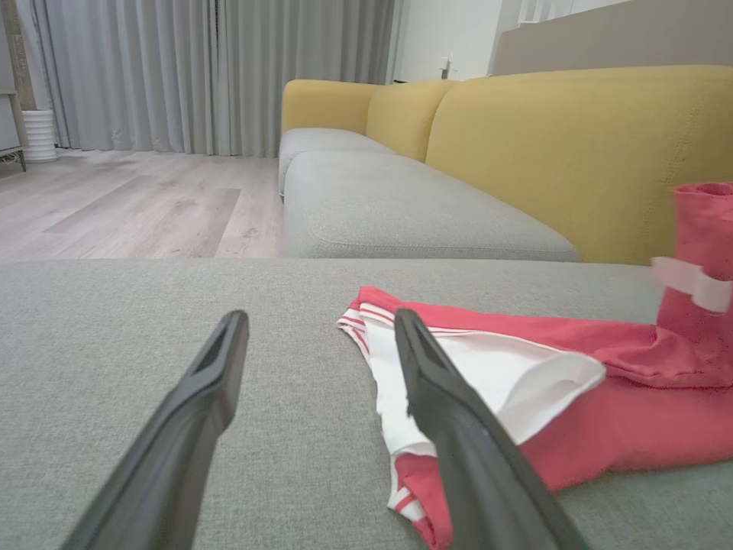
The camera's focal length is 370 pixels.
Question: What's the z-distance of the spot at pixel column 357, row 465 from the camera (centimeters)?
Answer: 19.6 centimeters or so.

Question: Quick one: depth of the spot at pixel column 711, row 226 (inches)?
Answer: I'd estimate 11.2 inches.

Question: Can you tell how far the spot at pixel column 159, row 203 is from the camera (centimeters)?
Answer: Somewhere near 183.6 centimeters.

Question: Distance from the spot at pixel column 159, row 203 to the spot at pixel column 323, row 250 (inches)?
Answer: I'd say 62.5 inches.

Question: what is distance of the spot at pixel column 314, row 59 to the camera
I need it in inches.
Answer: Somewhere near 129.2 inches.

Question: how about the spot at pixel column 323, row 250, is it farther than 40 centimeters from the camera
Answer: Yes.

